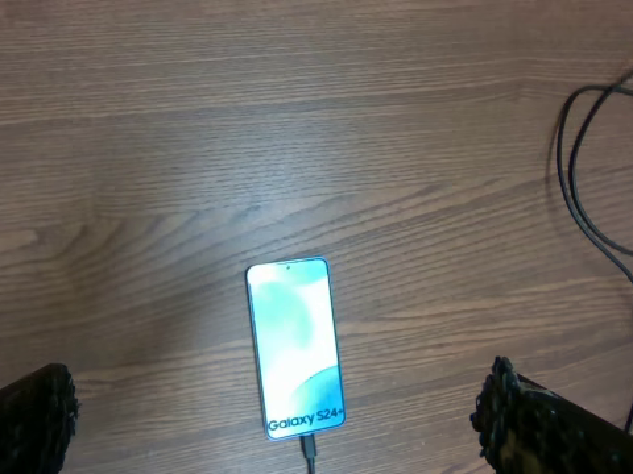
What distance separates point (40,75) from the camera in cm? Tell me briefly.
Point (40,75) has a depth from the camera of 34.0 centimetres.
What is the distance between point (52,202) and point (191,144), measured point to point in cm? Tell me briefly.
Between point (52,202) and point (191,144), the distance is 12.7 centimetres.
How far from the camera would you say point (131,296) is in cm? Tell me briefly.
Point (131,296) sits 35.7 centimetres from the camera.
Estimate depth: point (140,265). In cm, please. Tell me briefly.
The camera sees point (140,265) at a depth of 36.0 centimetres.
